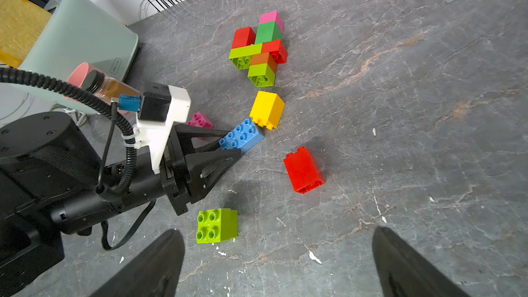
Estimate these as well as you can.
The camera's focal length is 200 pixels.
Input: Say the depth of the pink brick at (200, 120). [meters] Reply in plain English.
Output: The estimated depth of the pink brick at (200, 120) from the camera is 0.345 m.
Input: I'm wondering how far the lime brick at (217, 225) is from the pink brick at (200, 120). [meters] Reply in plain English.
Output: The real-world distance between the pink brick at (200, 120) and the lime brick at (217, 225) is approximately 0.175 m.
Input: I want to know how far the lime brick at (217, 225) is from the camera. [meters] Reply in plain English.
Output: The range from the camera to the lime brick at (217, 225) is 0.224 m.
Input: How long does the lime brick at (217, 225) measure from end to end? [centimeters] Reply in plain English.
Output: End to end, the lime brick at (217, 225) spans about 4.7 cm.
